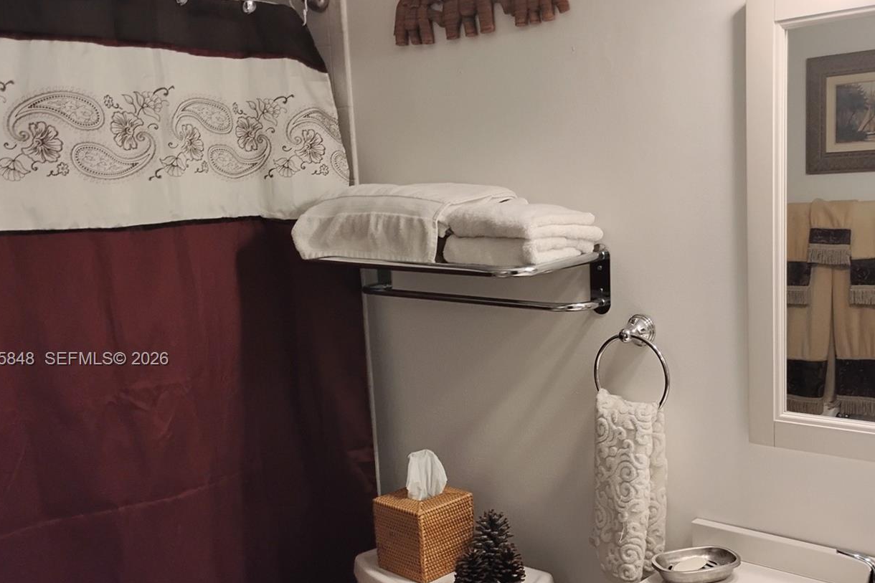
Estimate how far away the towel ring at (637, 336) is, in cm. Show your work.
Opposite edges: (634, 314), (661, 408)
Real size ≈ 17.3 cm
Apparent size = sqrt((661 - 634)^2 + (408 - 314)^2) = 98 px
Focal length ≈ 930 px
Depth = focal length * real size / apparent size = 930 * 17.3 / 98 = 164.2 cm
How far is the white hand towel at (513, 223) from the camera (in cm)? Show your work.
Opposite edges: (443, 223), (600, 229)
Real size ≈ 27.8 cm
Apparent size = sqrt((600 - 443)^2 + (229 - 223)^2) = 157 px
Depth = focal length * real size / apparent size = 930 * 27.8 / 157 = 164.7 cm
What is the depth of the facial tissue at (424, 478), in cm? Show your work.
Opposite edges: (425, 449), (425, 500)
Real size ≈ 10.4 cm
Apparent size = 500 - 449 = 51 px
Depth = focal length * real size / apparent size = 930 * 10.4 / 51 = 189.6 cm
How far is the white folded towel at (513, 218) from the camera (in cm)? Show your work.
Opposite edges: (443, 223), (601, 230)
Real size ≈ 28.1 cm
Apparent size = sqrt((601 - 443)^2 + (230 - 223)^2) = 158 px
Depth = focal length * real size / apparent size = 930 * 28.1 / 158 = 165.4 cm
